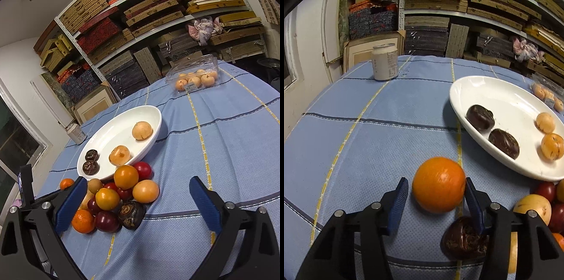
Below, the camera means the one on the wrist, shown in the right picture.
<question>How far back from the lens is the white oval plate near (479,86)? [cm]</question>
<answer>It's 24.2 cm away.</answer>
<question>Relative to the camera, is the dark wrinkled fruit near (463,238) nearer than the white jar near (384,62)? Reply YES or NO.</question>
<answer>YES</answer>
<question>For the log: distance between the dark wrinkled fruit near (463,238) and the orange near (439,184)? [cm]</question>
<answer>4.9 cm or so.</answer>
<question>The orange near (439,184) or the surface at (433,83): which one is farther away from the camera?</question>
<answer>The surface at (433,83), by depth.</answer>
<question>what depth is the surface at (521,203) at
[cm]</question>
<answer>Depth: 9.2 cm.</answer>
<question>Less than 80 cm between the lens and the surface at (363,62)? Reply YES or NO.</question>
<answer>YES</answer>
